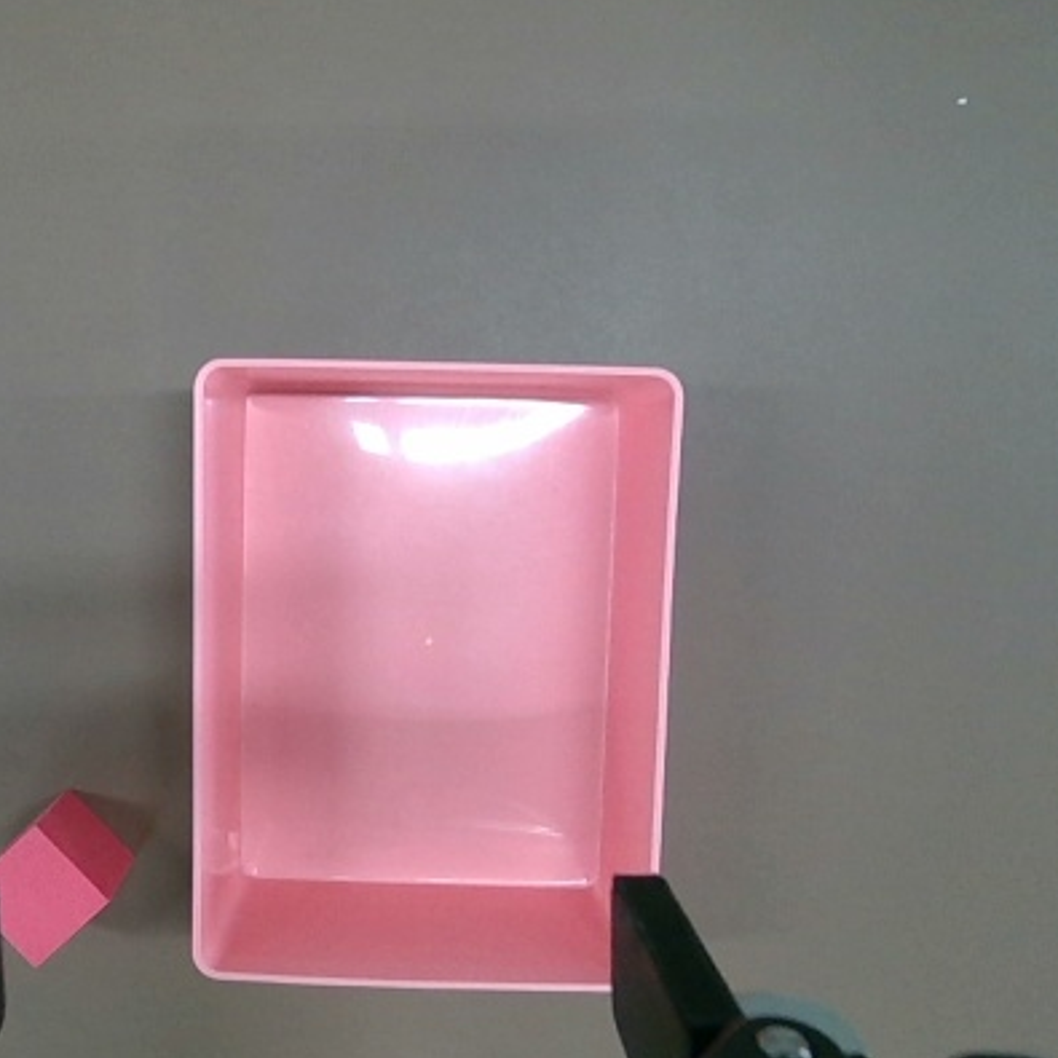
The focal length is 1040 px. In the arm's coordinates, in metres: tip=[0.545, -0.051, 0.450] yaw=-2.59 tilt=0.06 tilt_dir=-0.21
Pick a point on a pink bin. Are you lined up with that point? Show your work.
Pink bin: at (437, 370)
Going straight down, the gripper lands at: (386, 563)
Offset right in the image ≈ 0.029 m
Offset up in the image ≈ 0.107 m
Image right, in the arm's axes = (cos(yaw), sin(yaw)) = (cos(-2.59), sin(-2.59)) = (-0.852, -0.524)
Image up, in the arm's axes = (-sin(yaw), cos(yaw)) = (0.524, -0.852)
Move = offset right × image right + offset up × image up = 0.029 × (-0.852, -0.524) + 0.107 × (0.524, -0.852) = (0.031, -0.106) m
New position = tip + move = (0.545, -0.051) + (0.031, -0.106) = (0.576, -0.157) m
Length of the move = √(0.031² + (-0.106)²) = 0.110 m
Lined up (within 0.02 m)? 0.110 ≥ 0.02, so no
